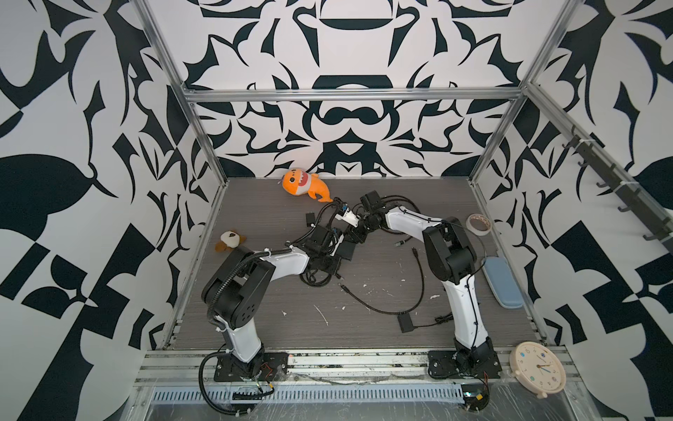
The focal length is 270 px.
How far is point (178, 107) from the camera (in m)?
0.97
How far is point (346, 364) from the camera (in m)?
0.77
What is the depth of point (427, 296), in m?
0.89
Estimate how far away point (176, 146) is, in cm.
94.6
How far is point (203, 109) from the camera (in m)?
1.01
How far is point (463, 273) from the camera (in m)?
0.63
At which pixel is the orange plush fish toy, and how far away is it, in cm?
(295, 181), 110.9 cm
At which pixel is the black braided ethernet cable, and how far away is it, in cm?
(421, 286), 91.6 cm
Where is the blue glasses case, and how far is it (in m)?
(502, 282), 0.899 m
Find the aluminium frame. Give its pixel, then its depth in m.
(189, 96), 0.954 m
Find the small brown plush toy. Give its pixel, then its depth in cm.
(229, 239), 99.8 cm
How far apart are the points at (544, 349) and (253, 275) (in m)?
0.84
